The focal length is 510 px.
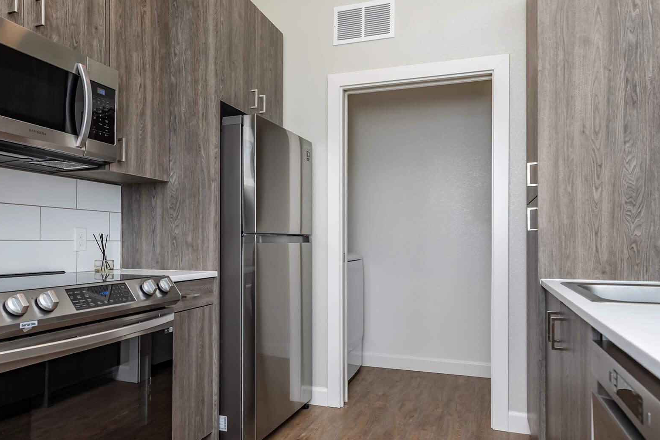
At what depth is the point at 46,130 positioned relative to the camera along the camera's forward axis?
1.76 meters

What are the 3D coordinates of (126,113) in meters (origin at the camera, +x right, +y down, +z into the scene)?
(-0.90, -0.47, 2.23)

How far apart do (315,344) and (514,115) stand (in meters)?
1.79

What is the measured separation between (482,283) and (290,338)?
180 centimetres

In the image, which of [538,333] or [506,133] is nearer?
[538,333]

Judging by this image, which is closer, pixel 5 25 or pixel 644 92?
pixel 5 25

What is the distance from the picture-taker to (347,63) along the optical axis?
10.7ft

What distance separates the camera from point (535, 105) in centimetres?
240

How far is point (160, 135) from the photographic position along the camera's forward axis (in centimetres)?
246

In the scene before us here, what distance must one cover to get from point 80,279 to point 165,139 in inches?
36.5

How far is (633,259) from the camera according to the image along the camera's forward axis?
2.13 metres

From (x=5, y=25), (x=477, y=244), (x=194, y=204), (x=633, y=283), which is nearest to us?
(x=5, y=25)

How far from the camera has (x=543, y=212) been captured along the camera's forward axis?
2.23 metres

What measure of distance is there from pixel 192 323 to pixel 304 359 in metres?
0.96

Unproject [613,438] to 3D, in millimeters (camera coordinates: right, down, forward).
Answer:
(543, 420, 974)

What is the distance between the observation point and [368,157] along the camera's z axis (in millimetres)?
4376

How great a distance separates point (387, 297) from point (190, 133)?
2.35 metres

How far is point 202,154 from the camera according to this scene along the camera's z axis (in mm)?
2496

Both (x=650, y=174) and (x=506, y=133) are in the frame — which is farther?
(x=506, y=133)

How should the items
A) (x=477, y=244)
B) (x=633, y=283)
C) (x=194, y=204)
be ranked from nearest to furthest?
(x=633, y=283)
(x=194, y=204)
(x=477, y=244)

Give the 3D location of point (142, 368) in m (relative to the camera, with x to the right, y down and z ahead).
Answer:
(-0.69, 0.54, 1.81)

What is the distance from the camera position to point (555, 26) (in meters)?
2.27

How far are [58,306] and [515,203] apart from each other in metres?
2.32
